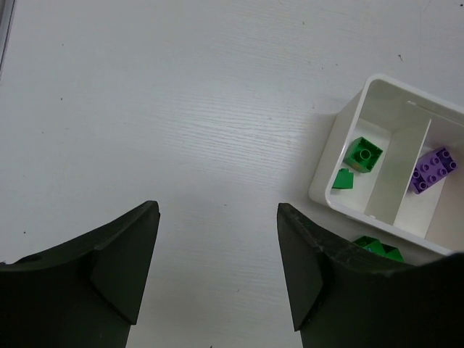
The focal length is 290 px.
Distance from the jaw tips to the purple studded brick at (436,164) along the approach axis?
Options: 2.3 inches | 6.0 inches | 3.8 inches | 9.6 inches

6.0 inches

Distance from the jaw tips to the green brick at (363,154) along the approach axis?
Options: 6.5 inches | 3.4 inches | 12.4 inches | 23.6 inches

6.5 inches

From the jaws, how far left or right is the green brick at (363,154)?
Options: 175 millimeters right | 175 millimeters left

175 millimeters right

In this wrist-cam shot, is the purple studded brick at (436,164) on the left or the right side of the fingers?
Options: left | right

right

